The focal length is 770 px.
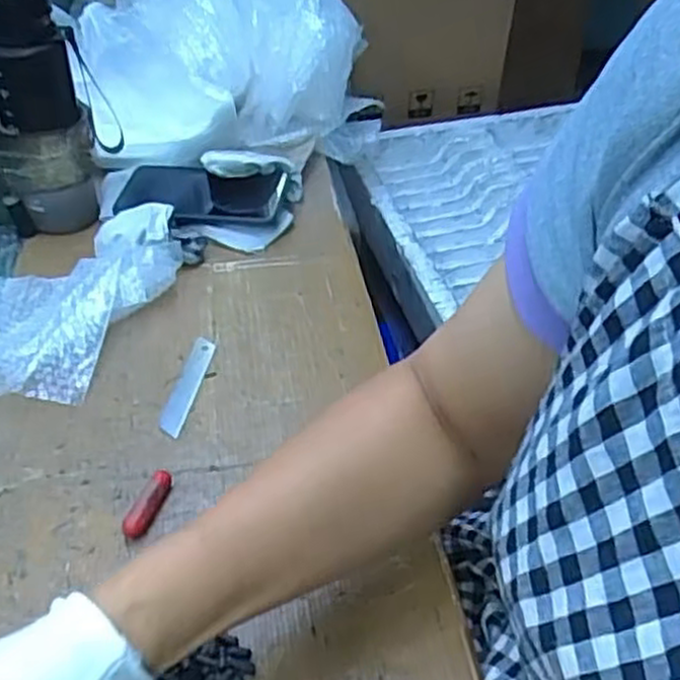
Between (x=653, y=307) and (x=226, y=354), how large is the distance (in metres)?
0.42

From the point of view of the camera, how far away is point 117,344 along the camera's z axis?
61.4 cm

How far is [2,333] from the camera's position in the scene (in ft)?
1.98

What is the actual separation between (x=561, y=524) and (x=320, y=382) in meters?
0.35

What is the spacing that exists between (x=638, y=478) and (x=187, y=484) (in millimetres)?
338

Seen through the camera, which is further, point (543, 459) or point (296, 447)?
point (296, 447)

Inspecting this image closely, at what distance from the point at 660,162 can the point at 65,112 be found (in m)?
0.58

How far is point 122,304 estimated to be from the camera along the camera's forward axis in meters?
0.61

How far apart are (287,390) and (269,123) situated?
0.41 m

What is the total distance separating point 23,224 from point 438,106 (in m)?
0.63

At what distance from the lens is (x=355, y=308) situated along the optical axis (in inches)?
25.56

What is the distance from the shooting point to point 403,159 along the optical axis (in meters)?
1.03

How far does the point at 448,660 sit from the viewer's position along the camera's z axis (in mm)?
412

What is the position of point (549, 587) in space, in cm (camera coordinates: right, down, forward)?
(6.4, 7.6, 24.2)

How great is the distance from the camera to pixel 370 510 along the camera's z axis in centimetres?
37.2

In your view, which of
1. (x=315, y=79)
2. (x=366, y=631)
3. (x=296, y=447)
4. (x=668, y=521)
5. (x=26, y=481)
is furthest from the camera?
(x=315, y=79)

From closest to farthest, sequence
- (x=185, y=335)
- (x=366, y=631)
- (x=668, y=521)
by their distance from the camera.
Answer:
(x=668, y=521) < (x=366, y=631) < (x=185, y=335)

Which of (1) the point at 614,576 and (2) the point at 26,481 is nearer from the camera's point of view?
(1) the point at 614,576

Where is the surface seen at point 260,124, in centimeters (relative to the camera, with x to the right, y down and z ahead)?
(-9.1, -24.8, 87.3)

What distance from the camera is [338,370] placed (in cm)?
58.7

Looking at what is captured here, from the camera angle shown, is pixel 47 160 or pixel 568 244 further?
pixel 47 160

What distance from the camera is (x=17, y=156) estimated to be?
2.194 feet

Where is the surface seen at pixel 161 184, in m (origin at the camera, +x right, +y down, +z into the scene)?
(-0.188, -0.163, 0.799)
